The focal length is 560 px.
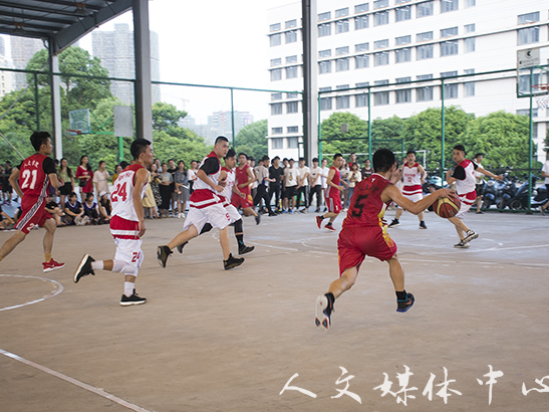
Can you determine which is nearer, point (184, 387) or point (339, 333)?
point (184, 387)

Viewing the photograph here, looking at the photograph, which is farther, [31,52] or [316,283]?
[31,52]

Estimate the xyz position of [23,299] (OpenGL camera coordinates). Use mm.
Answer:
(-2982, -1115, -6676)

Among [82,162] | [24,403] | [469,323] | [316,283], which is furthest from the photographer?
[82,162]

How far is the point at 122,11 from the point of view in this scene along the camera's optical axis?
2102 cm

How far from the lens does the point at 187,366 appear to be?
4.26 m

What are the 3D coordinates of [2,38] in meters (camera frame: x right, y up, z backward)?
(-28.79, 17.68, -59.45)

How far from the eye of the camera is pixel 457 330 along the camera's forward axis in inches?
199

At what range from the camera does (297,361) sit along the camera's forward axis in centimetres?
431

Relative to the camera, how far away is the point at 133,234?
250 inches

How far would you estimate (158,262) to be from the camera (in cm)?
929

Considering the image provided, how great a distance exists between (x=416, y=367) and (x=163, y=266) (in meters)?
5.08

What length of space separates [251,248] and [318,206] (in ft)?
34.7

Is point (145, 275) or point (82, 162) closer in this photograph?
point (145, 275)

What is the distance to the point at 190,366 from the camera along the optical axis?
4.26 m

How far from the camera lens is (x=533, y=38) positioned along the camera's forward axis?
78279 millimetres

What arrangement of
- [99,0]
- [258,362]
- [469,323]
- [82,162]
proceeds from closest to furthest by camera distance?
1. [258,362]
2. [469,323]
3. [82,162]
4. [99,0]

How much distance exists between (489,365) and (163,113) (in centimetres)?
5524

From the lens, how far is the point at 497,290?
6665 millimetres

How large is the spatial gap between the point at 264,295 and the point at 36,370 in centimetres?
293

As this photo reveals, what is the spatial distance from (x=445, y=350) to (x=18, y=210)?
1418 centimetres

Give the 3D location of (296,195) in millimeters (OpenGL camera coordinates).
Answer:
(834, 399, -21217)

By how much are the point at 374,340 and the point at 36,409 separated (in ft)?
8.82
